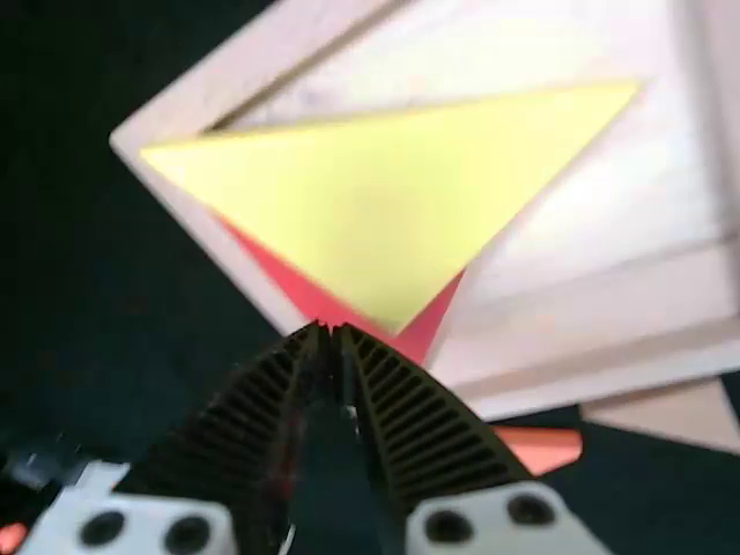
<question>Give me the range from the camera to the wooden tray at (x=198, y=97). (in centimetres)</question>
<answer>About 10.6cm from the camera.</answer>
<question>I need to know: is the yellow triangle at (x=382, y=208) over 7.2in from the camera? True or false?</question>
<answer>false</answer>
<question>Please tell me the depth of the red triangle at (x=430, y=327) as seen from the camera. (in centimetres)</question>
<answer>I'd estimate 13.9cm.</answer>
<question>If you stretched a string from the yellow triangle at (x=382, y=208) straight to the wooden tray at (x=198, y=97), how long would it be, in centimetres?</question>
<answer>Around 4.4cm, point to point.</answer>
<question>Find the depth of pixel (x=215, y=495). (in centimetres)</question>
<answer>Estimated at 7.9cm.</answer>
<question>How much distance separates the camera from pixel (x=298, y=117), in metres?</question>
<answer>0.107m from the camera.</answer>
